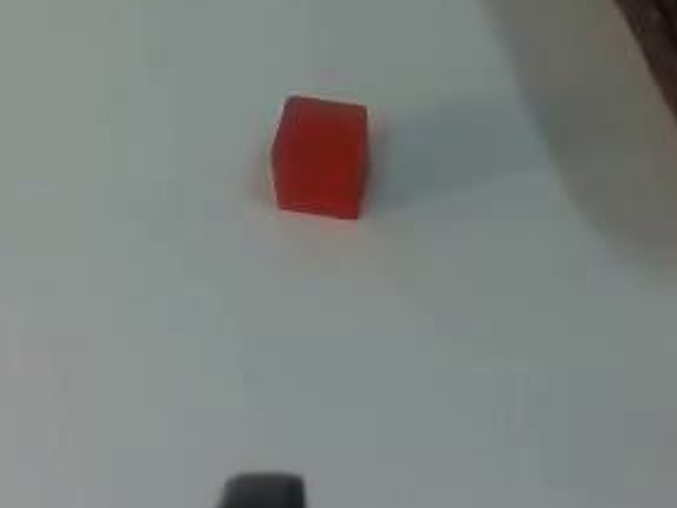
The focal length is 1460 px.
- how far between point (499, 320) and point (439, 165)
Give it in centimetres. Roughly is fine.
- About 7 centimetres.
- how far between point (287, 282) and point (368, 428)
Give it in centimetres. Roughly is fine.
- About 6 centimetres.
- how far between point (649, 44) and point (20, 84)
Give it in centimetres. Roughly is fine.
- About 23 centimetres.
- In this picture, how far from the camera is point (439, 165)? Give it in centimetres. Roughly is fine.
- The depth is 51 centimetres.
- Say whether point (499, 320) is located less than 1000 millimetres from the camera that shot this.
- Yes.
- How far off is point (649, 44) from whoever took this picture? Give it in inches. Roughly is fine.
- 18 inches, roughly.
